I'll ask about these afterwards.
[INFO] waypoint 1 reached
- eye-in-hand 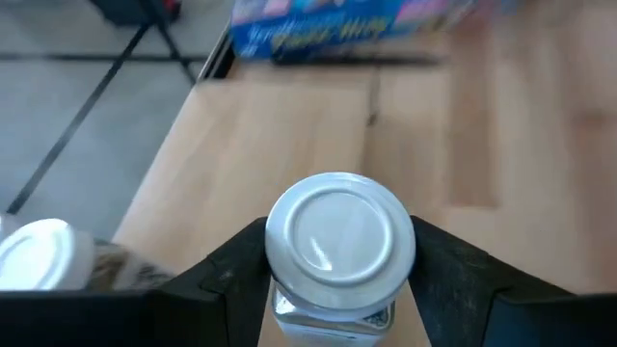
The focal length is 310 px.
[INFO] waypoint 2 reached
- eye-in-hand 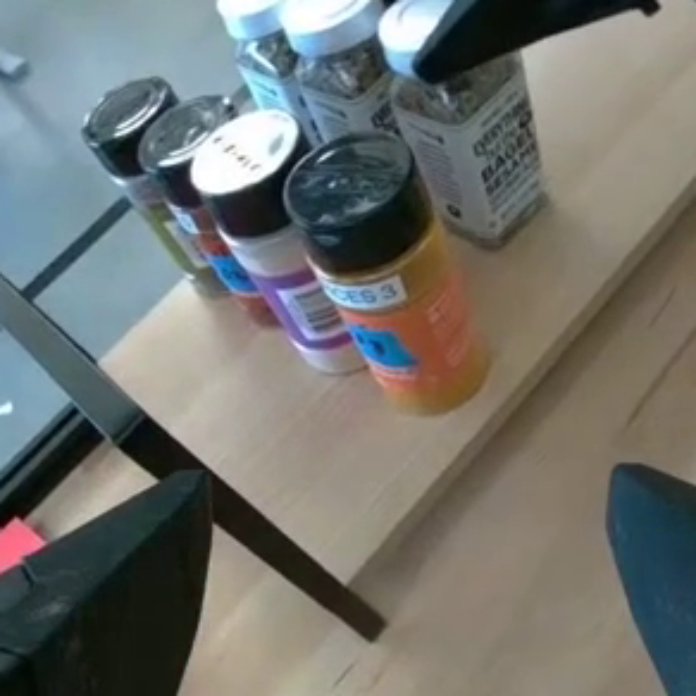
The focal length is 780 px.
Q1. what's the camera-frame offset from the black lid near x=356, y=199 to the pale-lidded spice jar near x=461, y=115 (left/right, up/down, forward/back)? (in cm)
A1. right by 4.1 cm, up by 4.3 cm and forward by 5.1 cm

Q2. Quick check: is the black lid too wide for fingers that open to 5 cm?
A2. no

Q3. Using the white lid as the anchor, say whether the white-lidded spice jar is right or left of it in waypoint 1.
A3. left

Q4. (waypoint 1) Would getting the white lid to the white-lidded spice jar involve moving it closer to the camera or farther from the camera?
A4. farther

